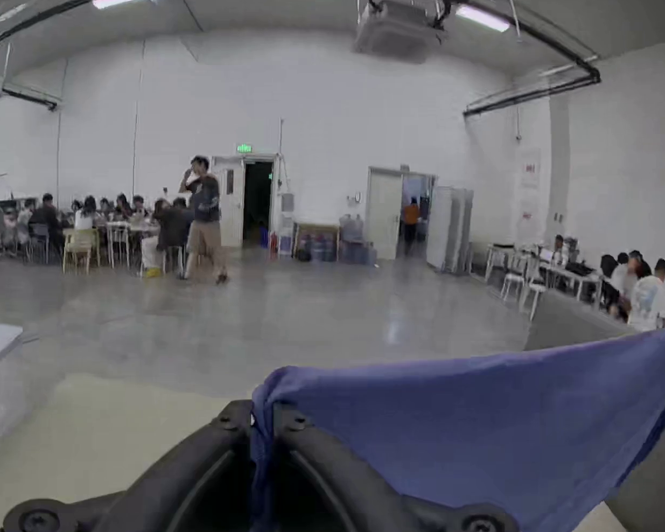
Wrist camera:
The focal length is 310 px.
1. Report the depth value at the spot at pixel [442, 301]. A rough figure will do. Don't use digits.
four hundred sixty-three centimetres
2. Relative to the camera, is the spot at pixel [433, 341] nearer than the spot at pixel [242, 26]?
yes
3. So how much further back is the spot at pixel [344, 270] than the spot at pixel [92, 341], then? A rough figure will do. Don't use digits.
three hundred ninety centimetres
4. I'd like the distance from the camera to the spot at pixel [0, 300]. A rough figure will do. Don't use digits.
two hundred eighteen centimetres
5. How far from the camera would you say the spot at pixel [109, 40] is? A rough figure will do. Don't use digits.
four hundred seventy-four centimetres
